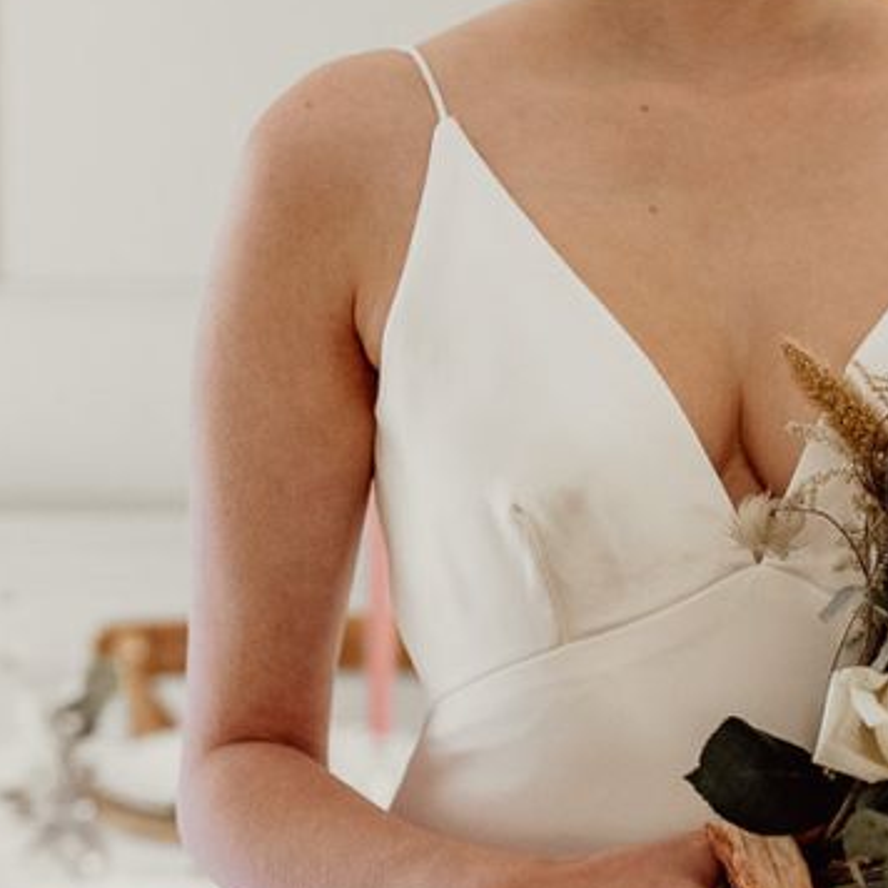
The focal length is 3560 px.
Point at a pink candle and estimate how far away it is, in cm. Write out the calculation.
Location: (377, 627)
Endpoints: (372, 492), (382, 737)
Size in pixels = √((382 - 372)² + (737 - 492)²) = 245 px
True size ≈ 19.8 cm
Depth = focal length × true size / size in pixels = 3560 × 19.8 / 245 = 287.7 cm
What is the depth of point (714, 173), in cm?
182.8
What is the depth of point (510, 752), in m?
1.82
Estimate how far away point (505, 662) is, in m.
1.83
